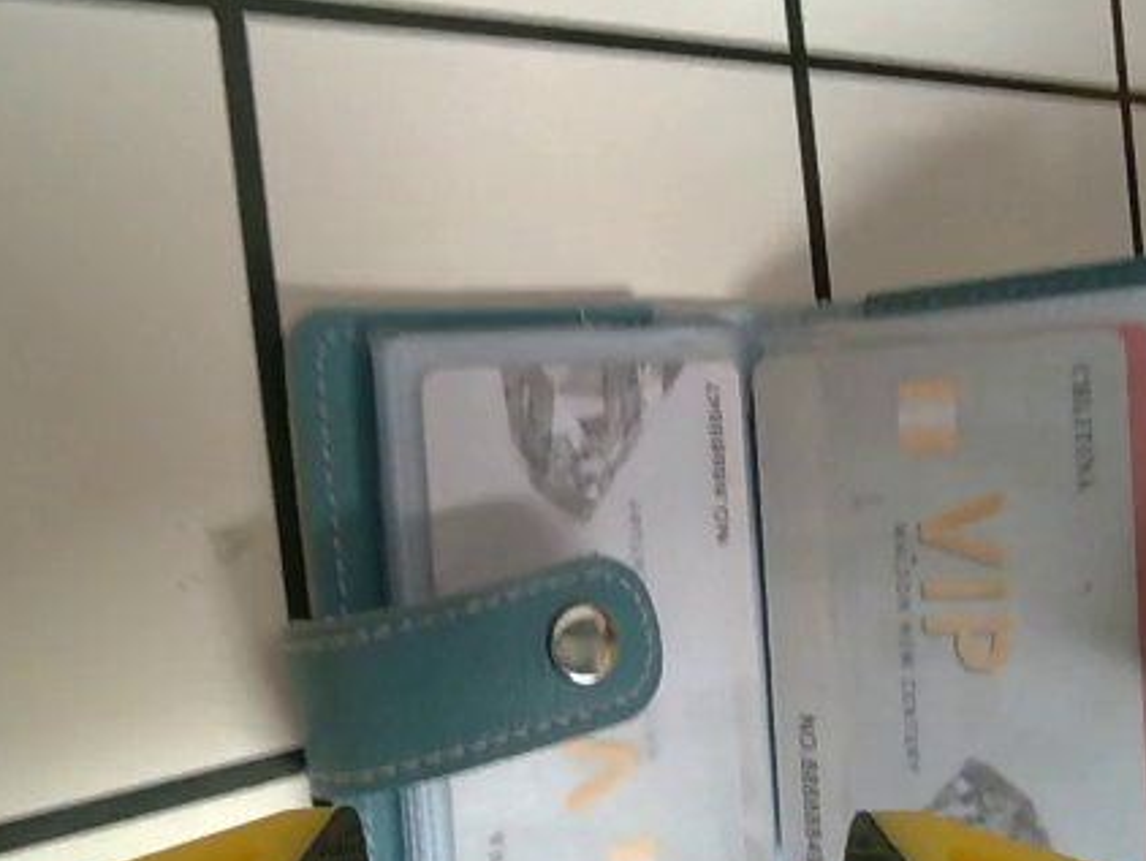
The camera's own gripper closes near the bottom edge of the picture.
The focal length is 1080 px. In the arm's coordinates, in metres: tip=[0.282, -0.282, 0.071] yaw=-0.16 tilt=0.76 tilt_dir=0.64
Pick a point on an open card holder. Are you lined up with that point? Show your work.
Open card holder: pixel (813, 626)
Going straight down, the gripper lands at: (403, 764)
Gap right in the picture ~ 0.072 m
Gap up in the picture ~ 0.014 m
Picture right, in the arm's axes = (cos(yaw), sin(yaw)) = (cos(-0.16), sin(-0.16)) = (0.987, -0.159)
Picture up, in the arm's axes = (-sin(yaw), cos(yaw)) = (0.159, 0.987)
Move = gap right * picture right + gap up * picture up = 0.072 * (0.987, -0.159) + 0.014 * (0.159, 0.987) = (0.073, 0.002) m
New position = tip + move = (0.282, -0.282) + (0.073, 0.002) = (0.355, -0.280) m
Distance to move = sqrt(0.073**2 + 0.002**2) = 0.073 m
Lined up (within 0.02 m)? 0.073 >= 0.02, so no
